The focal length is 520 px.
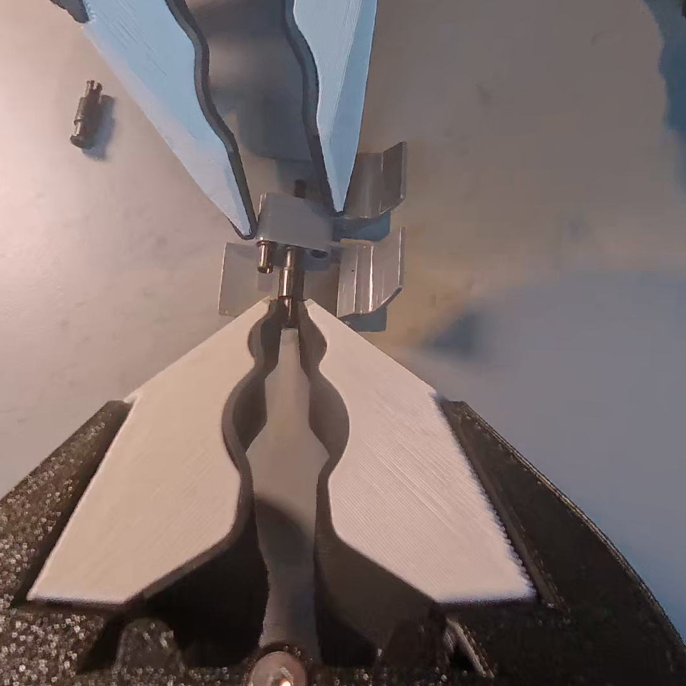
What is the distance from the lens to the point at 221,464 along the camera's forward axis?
81mm

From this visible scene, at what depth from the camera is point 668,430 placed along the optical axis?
155 mm

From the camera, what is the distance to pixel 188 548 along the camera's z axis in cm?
6.7

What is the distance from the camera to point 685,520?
14.9 centimetres

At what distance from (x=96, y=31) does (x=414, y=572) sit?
0.132m

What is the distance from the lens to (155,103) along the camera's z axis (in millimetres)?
127

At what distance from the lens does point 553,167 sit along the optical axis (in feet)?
0.580

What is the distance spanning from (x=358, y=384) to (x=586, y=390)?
87mm

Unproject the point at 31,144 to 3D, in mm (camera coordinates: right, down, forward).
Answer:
(-112, -70, 174)

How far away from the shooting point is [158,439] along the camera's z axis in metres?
0.085

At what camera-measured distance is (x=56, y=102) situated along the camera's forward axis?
0.179 meters

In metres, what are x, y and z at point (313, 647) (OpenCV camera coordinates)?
(-0.009, 0.082, 0.136)

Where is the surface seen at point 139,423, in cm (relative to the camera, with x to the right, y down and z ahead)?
(-3.7, 1.4, 8.8)

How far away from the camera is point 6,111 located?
0.177 metres
